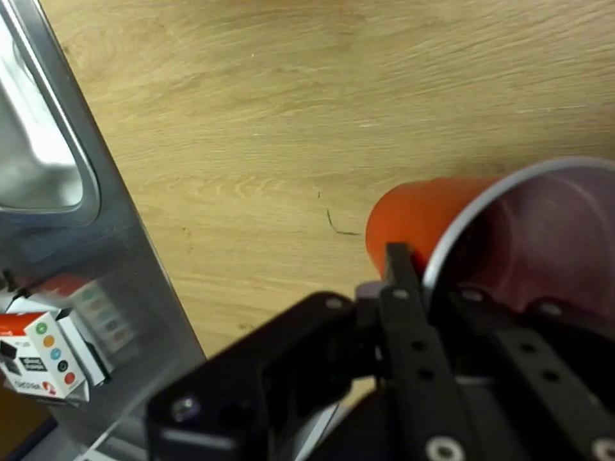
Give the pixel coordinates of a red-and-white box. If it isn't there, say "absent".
(34, 353)
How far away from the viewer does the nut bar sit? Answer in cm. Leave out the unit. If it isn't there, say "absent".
absent
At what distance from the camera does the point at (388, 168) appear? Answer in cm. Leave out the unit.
41.2
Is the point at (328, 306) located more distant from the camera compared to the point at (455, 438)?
Yep.
